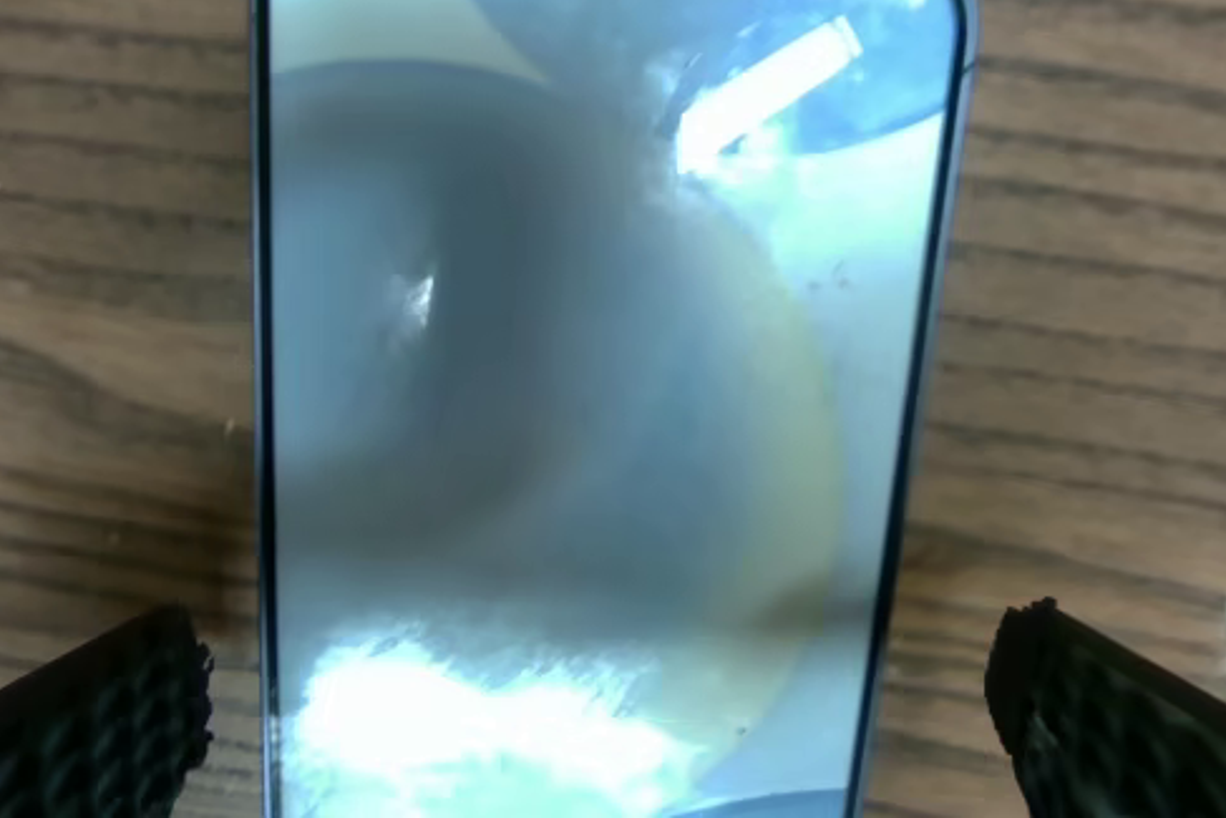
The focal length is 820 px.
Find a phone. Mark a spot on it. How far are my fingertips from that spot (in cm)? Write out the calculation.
Where the fingertips would meet: at (575, 656), depth ≈ 9.5 cm
Phone: at (607, 129), depth ≈ 9.2 cm
Ahead = object depth − fingertip depth = 9.2 − 9.5 = -0.3 cm
Right of the fingertips ≈ 0.4 cm
Down from the fingertips ≈ -6.0 cm
Distance = √(ahead² + right² + down²) = √((-0.3)² + 0.4² + (-6.0)²) = 6.0 cm
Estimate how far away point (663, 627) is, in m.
0.105
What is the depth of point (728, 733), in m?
0.109
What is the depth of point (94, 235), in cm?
9.3
